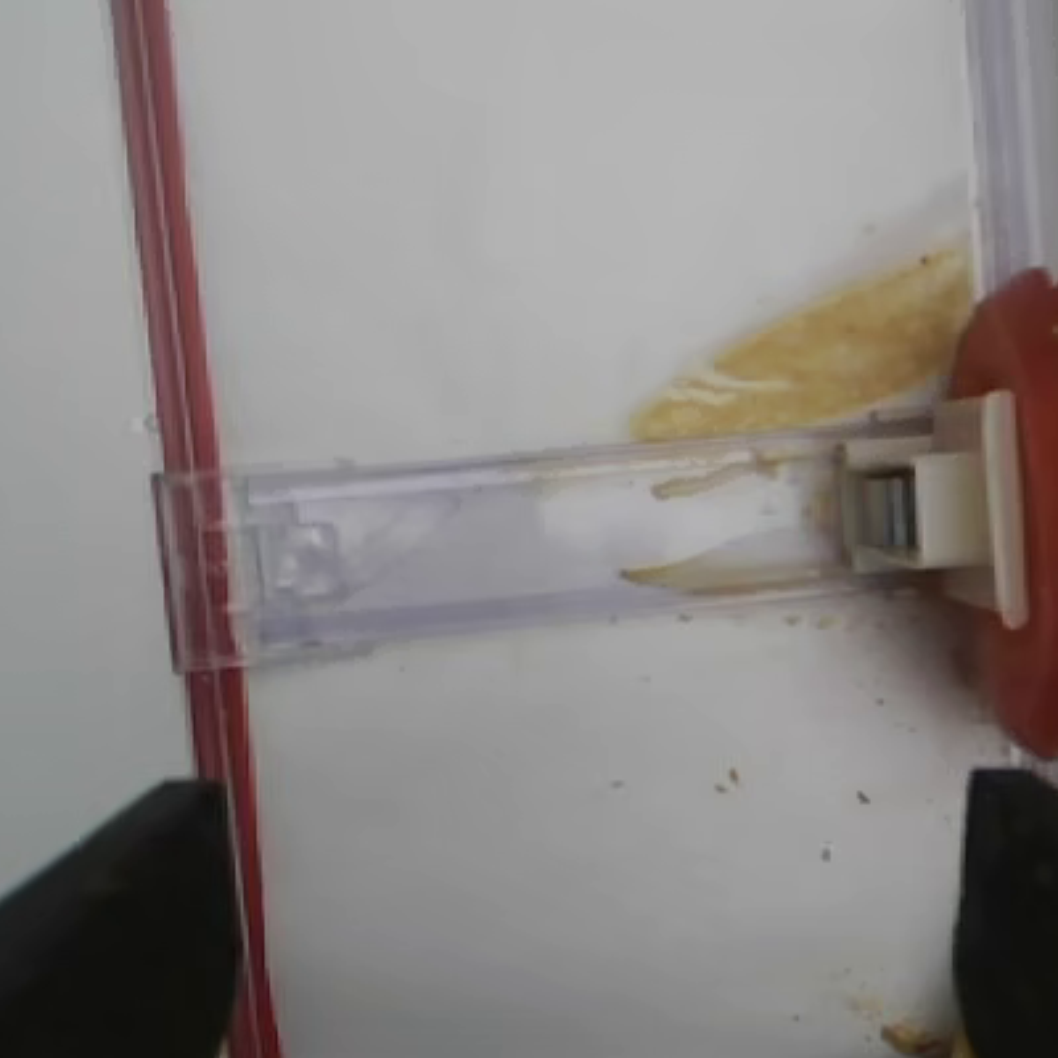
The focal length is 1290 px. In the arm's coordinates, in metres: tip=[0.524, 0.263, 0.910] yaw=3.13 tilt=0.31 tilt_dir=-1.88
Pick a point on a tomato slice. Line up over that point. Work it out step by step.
Tomato slice: at (1024, 350)
Where the gripper would land: (524, 649)
Error right in the image ≈ 0.082 m
Error up in the image ≈ 0.056 m
Image right, in the arm's axes = (cos(yaw), sin(yaw)) = (cos(3.13), sin(3.13)) = (-1.000, 0.012)
Image up, in the arm's axes = (-sin(yaw), cos(yaw)) = (-0.012, -1.000)
Move = error right · image right + error up · image up = 0.082 · (-1.000, 0.012) + 0.056 · (-0.012, -1.000) = (-0.083, -0.055) m
New position = tip + move = (0.524, 0.263) + (-0.083, -0.055) = (0.441, 0.208) m
Distance to move = √((-0.083)² + (-0.055)²) = 0.100 m
Lined up to begin with (within 0.02 m)? 0.100 ≥ 0.02, so no
